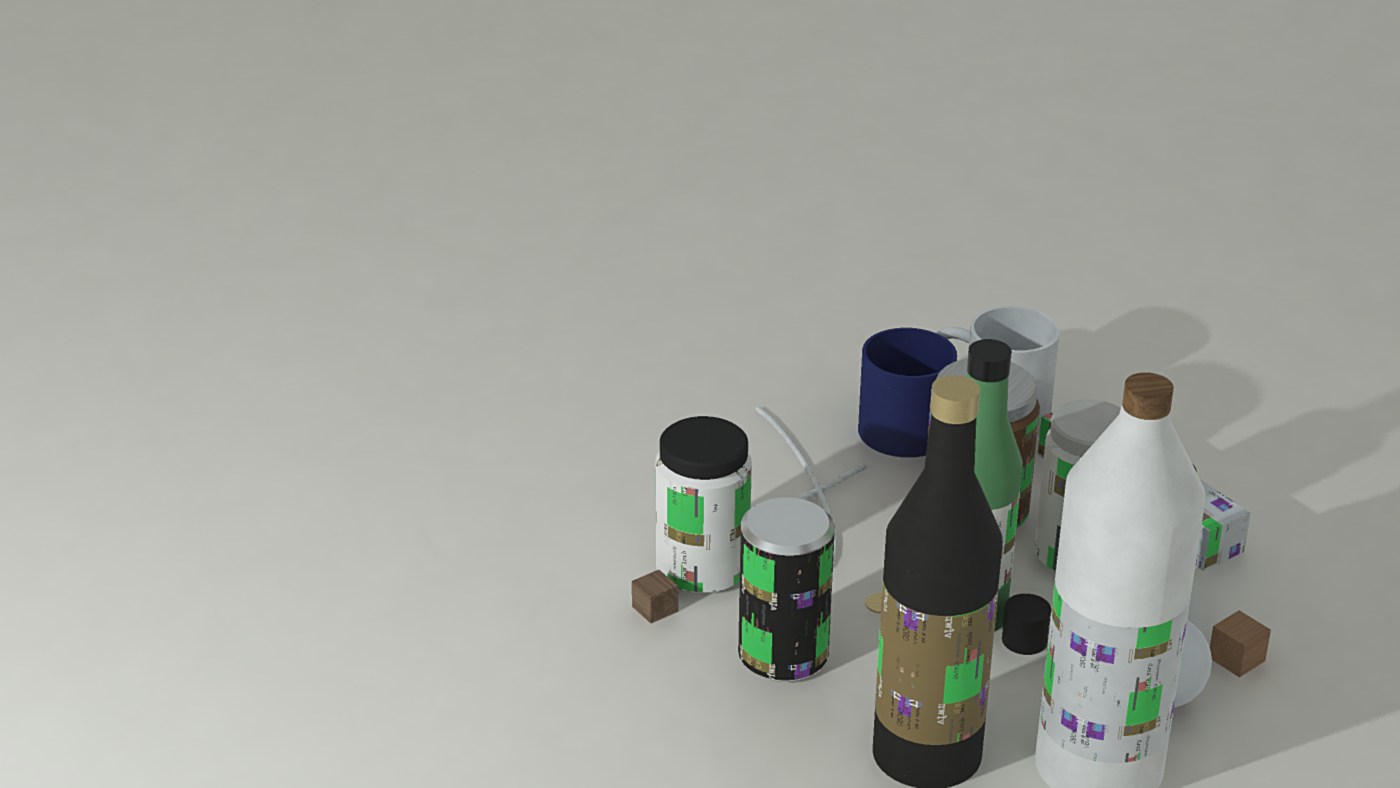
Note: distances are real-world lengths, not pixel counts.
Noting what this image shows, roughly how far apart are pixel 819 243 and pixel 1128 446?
805 millimetres

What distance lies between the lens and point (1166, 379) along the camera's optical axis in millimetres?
1473

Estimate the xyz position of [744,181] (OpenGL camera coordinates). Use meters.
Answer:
(0.044, 0.210, -2.346)

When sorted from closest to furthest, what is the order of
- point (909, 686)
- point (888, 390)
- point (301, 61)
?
point (909, 686) → point (888, 390) → point (301, 61)

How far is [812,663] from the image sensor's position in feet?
5.583

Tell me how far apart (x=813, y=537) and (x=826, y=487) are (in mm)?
257

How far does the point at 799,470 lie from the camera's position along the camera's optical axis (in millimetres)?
1930

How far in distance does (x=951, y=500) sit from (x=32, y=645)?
69.8 cm

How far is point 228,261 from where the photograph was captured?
2.207 meters

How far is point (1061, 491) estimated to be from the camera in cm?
177.2

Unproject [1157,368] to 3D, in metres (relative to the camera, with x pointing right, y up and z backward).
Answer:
(0.398, 0.022, -2.064)

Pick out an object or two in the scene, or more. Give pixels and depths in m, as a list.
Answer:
- cap [1026,624]: 1.720 m
- bottle [938,607]: 1.529 m

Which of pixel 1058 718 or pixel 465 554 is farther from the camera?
pixel 465 554

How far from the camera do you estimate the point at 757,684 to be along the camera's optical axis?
5.595 ft

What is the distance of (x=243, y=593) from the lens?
178.9 cm

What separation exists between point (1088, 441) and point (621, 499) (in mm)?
383

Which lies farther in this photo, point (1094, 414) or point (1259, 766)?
point (1094, 414)

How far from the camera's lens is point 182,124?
244.1 centimetres
